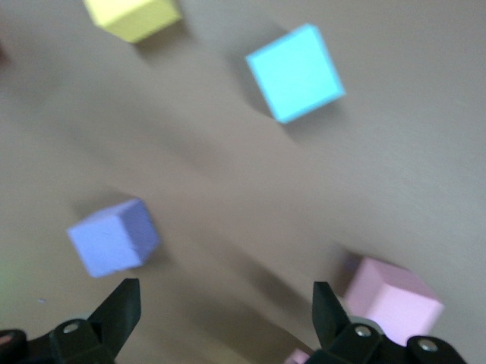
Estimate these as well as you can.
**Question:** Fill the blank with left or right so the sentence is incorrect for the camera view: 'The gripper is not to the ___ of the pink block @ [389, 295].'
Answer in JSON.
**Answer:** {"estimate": "left"}

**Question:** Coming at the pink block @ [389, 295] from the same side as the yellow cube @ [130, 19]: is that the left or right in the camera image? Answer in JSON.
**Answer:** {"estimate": "left"}

